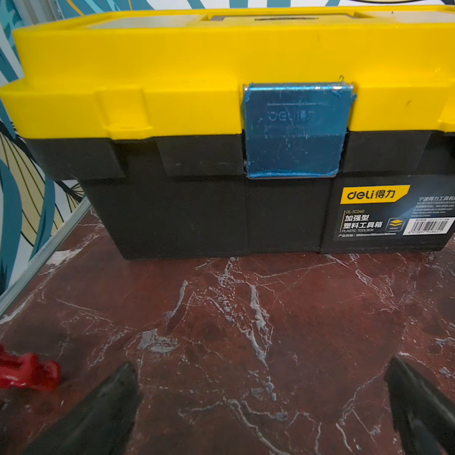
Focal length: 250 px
Would the tool's pointing direction hit within 4cm of the toolbox at (327, 130)? Answer yes or no.

No.

how far ahead along the gripper direction is the toolbox at (327, 130)
Reply in plain English.

10.4cm.

